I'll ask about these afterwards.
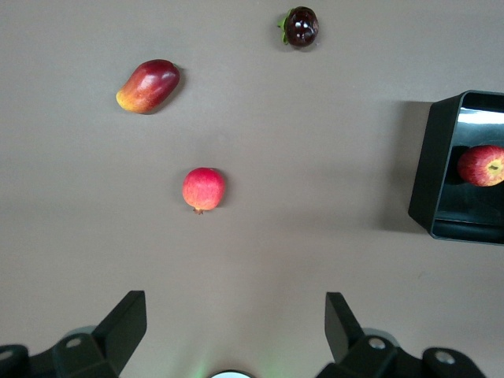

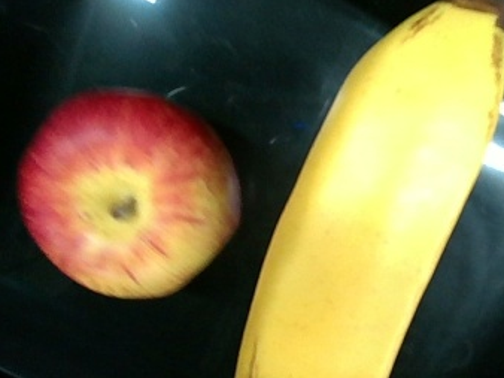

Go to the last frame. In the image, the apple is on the left.
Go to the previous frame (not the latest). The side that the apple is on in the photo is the right.
